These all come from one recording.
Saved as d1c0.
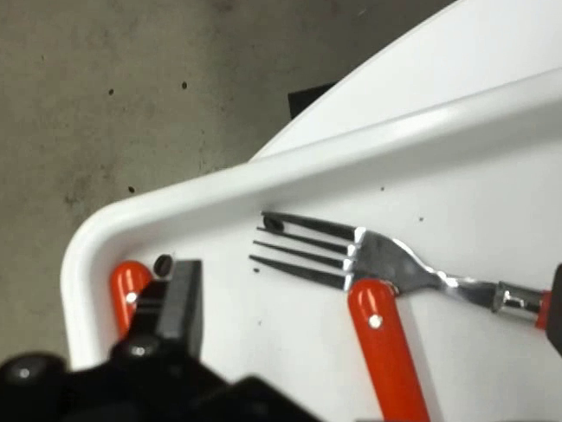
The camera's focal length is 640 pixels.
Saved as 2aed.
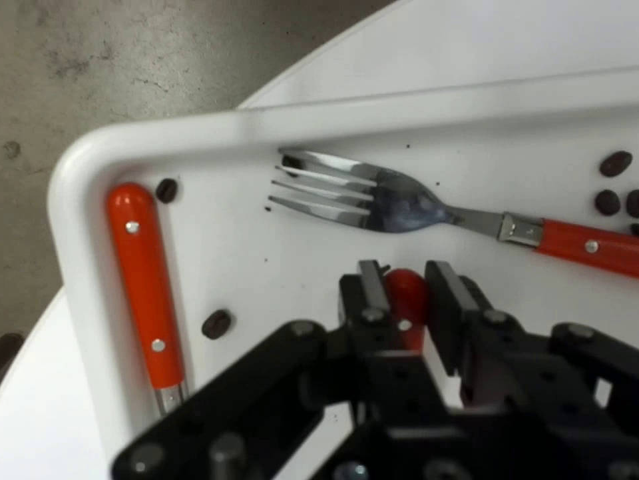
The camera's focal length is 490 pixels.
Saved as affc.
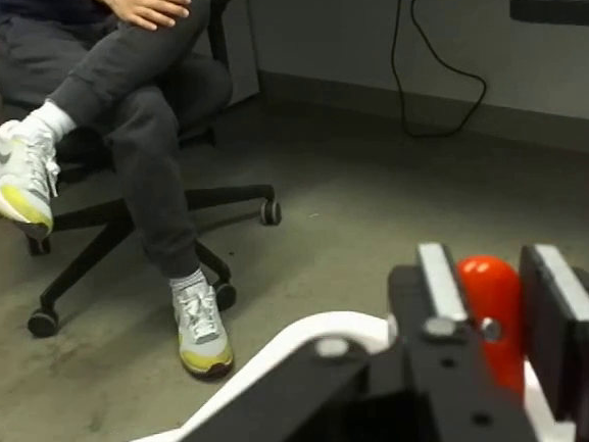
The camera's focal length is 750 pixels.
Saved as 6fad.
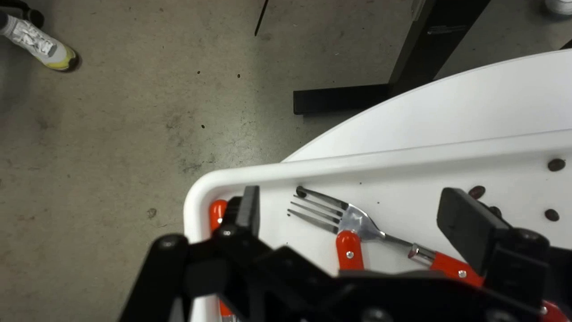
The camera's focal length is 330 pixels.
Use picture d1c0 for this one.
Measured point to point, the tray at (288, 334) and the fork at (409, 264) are six centimetres apart.
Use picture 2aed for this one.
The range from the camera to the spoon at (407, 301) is sixteen centimetres.
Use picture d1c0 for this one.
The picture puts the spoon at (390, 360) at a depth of twenty-four centimetres.
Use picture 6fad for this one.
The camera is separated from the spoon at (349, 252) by twenty-three centimetres.
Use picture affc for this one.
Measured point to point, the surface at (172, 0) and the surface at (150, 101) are twenty centimetres apart.
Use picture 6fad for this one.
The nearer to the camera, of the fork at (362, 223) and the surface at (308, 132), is the fork at (362, 223).
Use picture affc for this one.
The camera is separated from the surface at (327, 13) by two hundred eighty-three centimetres.
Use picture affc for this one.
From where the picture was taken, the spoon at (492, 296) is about sixteen centimetres away.
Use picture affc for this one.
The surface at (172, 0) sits one hundred forty-eight centimetres from the camera.
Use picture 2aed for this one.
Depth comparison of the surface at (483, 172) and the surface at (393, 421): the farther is the surface at (483, 172).
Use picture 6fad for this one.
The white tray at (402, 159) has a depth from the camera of twenty-three centimetres.
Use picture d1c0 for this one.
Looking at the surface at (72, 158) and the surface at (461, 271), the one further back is the surface at (72, 158).
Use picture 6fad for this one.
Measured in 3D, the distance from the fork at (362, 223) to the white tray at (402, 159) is six centimetres.
